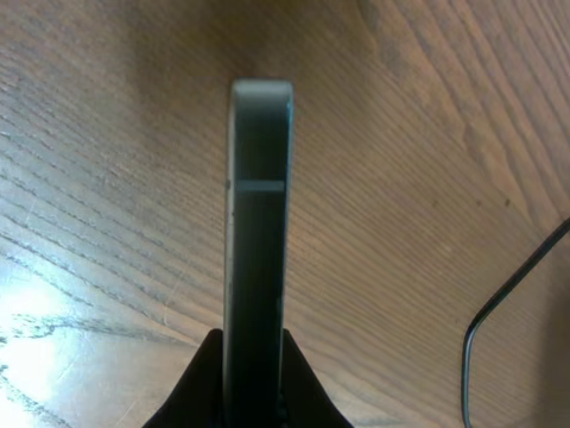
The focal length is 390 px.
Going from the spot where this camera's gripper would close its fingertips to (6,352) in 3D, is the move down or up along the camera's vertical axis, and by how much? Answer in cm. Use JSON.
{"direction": "down", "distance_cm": 3.0}

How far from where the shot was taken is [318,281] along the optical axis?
23.0 centimetres

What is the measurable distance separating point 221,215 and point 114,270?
0.06 meters

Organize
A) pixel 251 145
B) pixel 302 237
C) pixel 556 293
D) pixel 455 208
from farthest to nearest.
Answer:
pixel 556 293
pixel 455 208
pixel 302 237
pixel 251 145

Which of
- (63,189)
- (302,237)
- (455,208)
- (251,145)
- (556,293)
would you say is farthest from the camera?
(556,293)

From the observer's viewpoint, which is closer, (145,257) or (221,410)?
(221,410)

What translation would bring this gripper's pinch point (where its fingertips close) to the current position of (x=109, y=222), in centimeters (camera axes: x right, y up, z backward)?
(-7.0, 3.0, -7.3)

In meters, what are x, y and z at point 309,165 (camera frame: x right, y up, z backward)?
(0.012, 0.025, -0.202)

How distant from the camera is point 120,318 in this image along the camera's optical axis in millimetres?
184

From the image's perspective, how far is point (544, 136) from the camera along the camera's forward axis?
27.4 cm

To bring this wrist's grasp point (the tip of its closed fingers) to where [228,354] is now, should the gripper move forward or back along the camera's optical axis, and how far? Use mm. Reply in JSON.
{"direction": "back", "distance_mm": 25}

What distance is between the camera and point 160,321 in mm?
194

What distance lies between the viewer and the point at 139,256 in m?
0.18

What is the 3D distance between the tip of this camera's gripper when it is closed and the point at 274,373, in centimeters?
2.5

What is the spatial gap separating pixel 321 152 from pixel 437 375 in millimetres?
217

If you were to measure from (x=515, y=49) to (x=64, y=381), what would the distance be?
0.31 meters

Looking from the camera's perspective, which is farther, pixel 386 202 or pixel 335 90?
pixel 386 202

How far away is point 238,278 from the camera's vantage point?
68 millimetres

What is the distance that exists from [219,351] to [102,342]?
5.35 inches

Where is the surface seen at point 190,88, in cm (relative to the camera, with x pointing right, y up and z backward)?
(-4.1, 5.4, -16.5)

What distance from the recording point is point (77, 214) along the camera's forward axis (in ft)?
0.53

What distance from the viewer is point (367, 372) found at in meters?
0.28

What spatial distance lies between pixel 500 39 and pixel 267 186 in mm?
227

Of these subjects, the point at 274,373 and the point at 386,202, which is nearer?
the point at 274,373

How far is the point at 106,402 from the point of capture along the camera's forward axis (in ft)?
0.64

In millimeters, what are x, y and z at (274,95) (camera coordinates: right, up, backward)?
(-2, 20, -64)
